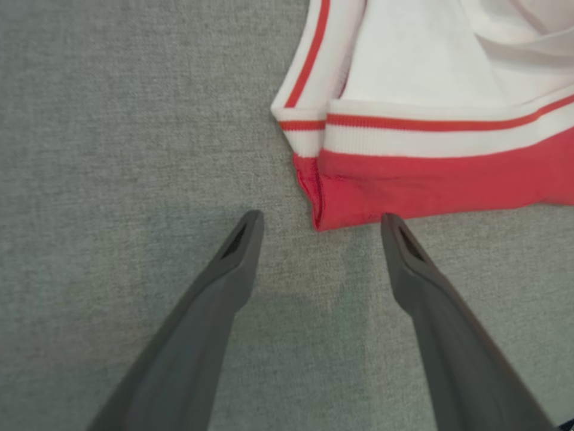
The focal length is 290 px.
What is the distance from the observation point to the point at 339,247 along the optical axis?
0.115 metres

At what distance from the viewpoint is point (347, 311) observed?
118mm

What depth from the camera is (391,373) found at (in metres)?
0.125

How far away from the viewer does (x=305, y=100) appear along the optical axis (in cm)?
10.7

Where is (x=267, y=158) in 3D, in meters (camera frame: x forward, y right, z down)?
(0.109, -0.007, -0.021)

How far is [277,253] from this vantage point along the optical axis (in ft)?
0.365

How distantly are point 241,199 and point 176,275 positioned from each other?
3.5cm

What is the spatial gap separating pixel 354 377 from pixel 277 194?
0.083 metres

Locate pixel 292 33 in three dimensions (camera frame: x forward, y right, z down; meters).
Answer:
(0.109, 0.002, -0.070)

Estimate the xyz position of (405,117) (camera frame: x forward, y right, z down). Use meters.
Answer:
(0.094, 0.039, -0.033)

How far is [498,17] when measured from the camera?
0.368ft

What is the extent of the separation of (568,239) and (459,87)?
103 mm

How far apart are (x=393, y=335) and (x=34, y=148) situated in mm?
150

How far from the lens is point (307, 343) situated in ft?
0.381

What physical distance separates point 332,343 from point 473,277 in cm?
7.1

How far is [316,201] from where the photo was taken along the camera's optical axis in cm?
10.6

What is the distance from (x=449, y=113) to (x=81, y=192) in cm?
13.0

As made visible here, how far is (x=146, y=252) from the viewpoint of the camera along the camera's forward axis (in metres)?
0.104
